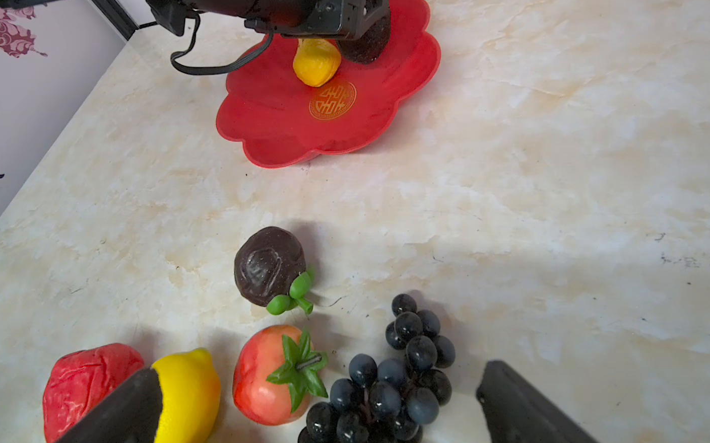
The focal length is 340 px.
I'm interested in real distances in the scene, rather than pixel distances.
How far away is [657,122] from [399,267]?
227 mm

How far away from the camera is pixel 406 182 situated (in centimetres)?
32.4

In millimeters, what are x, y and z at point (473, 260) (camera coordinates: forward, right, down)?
(277, 90, 27)

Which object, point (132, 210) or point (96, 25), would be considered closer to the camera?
point (132, 210)

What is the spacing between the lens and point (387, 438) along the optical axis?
20.9 centimetres

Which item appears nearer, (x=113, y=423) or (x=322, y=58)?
(x=113, y=423)

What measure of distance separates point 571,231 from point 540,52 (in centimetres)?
18.5

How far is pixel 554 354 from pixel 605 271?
0.212 ft

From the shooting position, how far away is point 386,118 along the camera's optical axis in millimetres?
313

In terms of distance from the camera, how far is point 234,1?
202 mm

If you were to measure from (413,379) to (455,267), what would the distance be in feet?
0.298

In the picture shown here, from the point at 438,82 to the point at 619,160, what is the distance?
0.172 m

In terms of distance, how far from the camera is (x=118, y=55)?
0.661m

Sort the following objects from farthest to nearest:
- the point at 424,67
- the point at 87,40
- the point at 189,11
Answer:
the point at 87,40
the point at 424,67
the point at 189,11

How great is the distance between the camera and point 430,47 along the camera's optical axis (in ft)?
1.073

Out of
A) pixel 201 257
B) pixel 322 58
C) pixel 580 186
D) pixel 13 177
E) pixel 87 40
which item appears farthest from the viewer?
pixel 87 40

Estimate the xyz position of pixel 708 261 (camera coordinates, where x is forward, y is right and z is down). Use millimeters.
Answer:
(239, 219, 22)

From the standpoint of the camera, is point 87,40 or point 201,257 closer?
point 201,257

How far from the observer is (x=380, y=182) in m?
0.332

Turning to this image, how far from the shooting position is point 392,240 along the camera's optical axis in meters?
0.303

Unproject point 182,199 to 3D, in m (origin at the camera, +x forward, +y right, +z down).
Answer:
(0.402, -0.216, -0.027)

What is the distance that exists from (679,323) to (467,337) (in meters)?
0.119

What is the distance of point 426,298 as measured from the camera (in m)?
0.274
